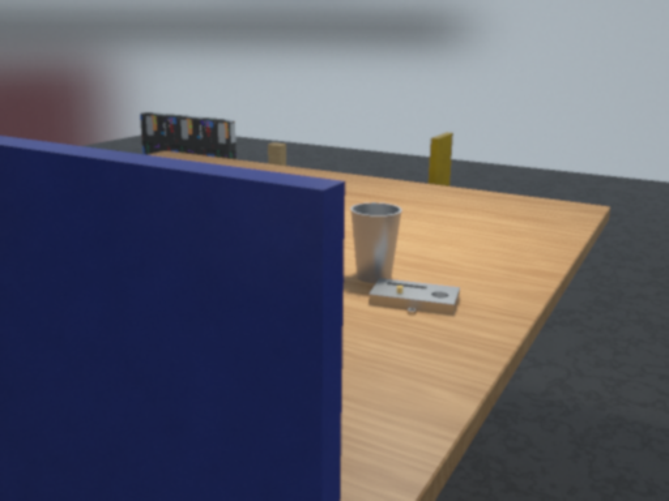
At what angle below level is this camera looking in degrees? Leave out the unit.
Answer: 19
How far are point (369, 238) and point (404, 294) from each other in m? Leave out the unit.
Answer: 0.098
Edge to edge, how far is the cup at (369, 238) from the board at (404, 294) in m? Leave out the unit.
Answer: 0.015
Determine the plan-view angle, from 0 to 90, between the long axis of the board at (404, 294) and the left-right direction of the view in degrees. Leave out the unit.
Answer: 17
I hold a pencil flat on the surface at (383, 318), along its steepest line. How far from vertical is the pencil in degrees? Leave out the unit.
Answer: 90
